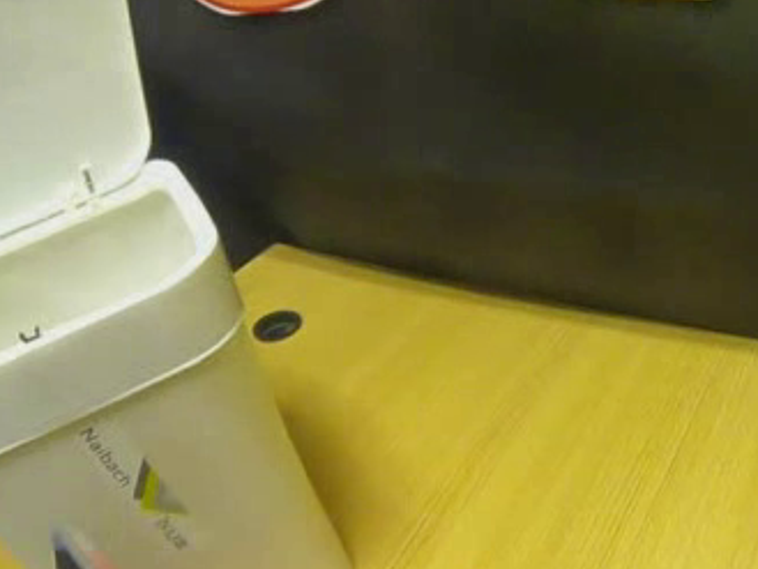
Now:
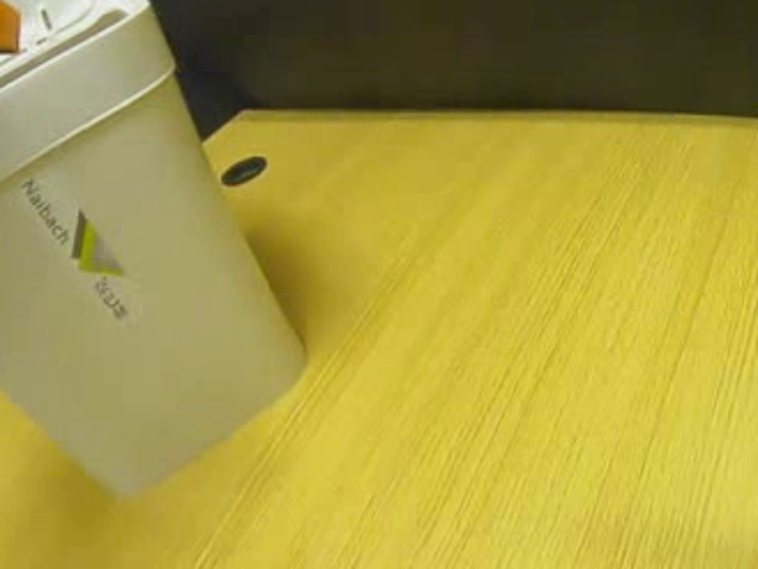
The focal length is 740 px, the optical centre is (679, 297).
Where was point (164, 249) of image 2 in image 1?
[226, 494]
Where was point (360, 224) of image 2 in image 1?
[406, 424]
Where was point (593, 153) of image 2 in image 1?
[647, 367]
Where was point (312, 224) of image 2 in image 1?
[353, 412]
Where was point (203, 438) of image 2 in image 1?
out of view
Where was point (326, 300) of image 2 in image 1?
[371, 508]
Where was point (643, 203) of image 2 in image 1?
[698, 437]
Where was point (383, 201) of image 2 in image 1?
[428, 394]
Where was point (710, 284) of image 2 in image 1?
out of view
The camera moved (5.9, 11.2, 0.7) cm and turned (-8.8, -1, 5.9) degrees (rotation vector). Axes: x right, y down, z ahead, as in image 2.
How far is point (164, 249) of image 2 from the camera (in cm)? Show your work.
In image 1: (226, 494)
Lens distortion: too large to triangulate
Estimated depth ≈ 31.7 cm
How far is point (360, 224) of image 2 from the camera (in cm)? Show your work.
In image 1: (406, 424)
Lens distortion: too large to triangulate
Estimated depth ≈ 56.6 cm
